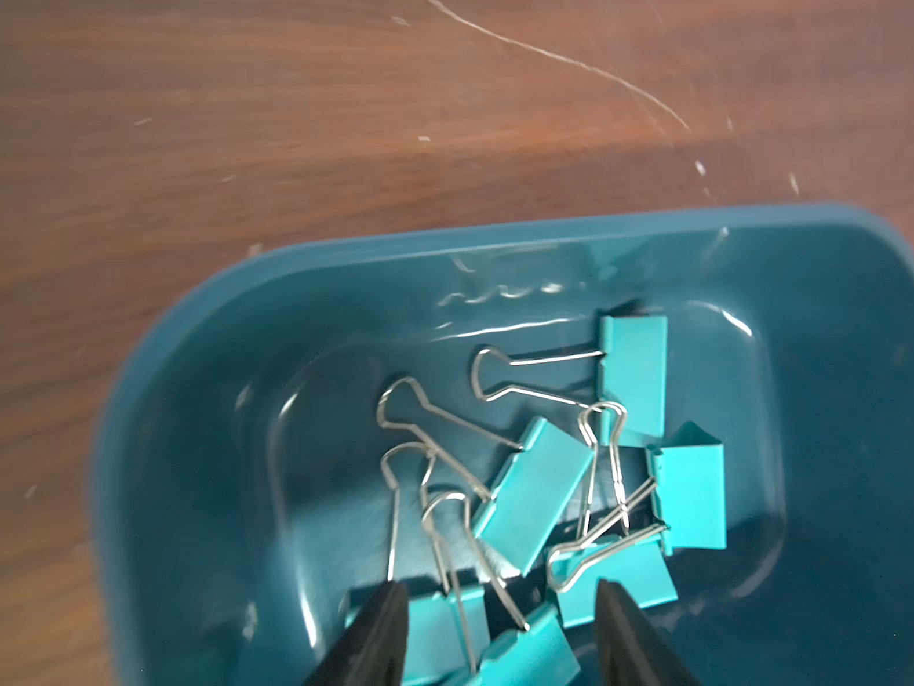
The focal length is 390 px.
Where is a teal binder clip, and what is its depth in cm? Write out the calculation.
Pixel: (687, 464)
Edge pixels: (657, 490), (724, 483)
Size in the image = √((724 − 657)² + (490 − 483)²) = 67 px
True size ≈ 3.1 cm
Distance from the camera = focal length × true size / size in the image = 390 × 3.1 / 67 = 18.0 cm
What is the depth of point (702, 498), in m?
0.169
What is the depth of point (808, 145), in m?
0.205
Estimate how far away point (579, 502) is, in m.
0.166
